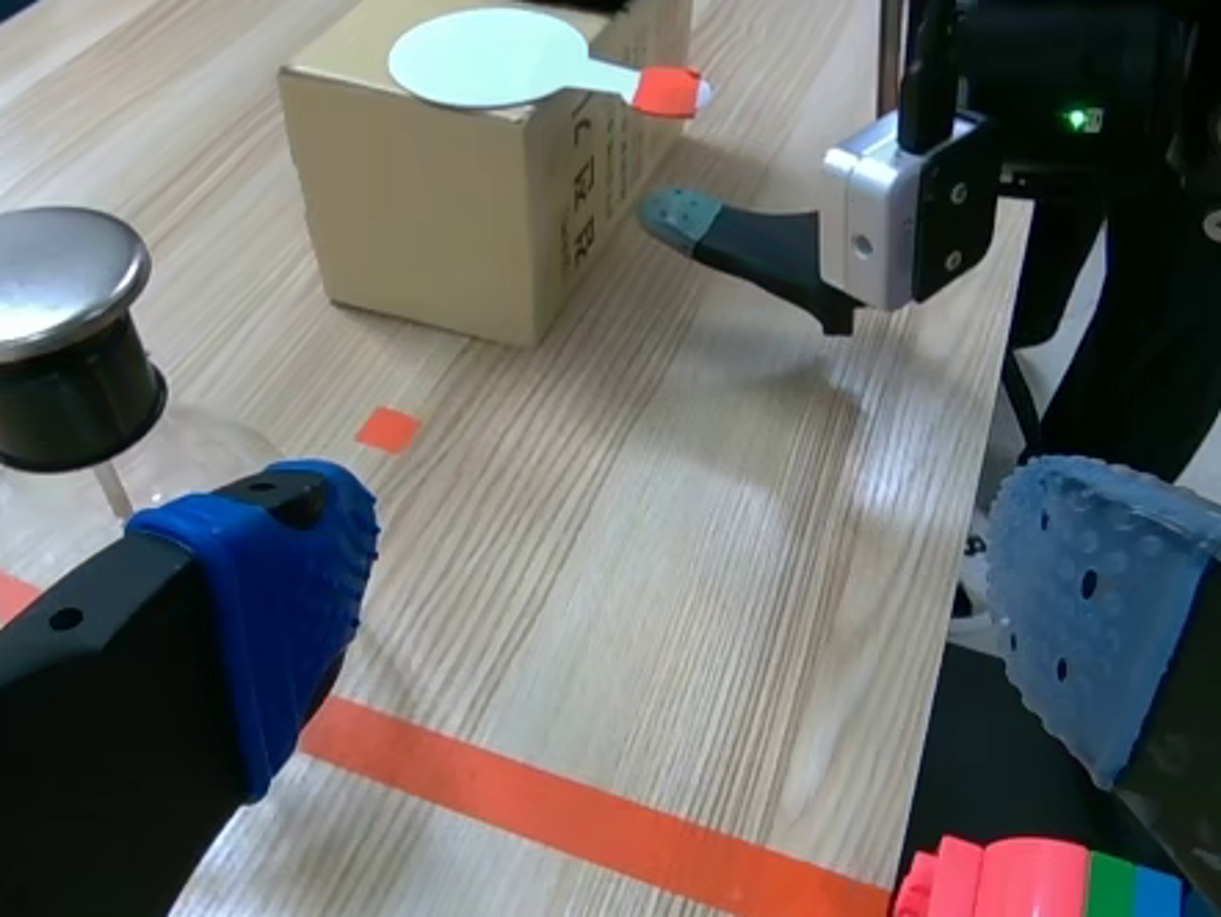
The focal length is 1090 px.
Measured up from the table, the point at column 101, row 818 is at 20 centimetres.
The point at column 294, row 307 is 0 centimetres above the table.
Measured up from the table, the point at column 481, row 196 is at 7 centimetres.
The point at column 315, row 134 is 8 centimetres above the table.
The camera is 29 centimetres above the table.
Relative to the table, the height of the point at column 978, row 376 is 0 centimetres.
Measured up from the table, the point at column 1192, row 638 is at 20 centimetres.
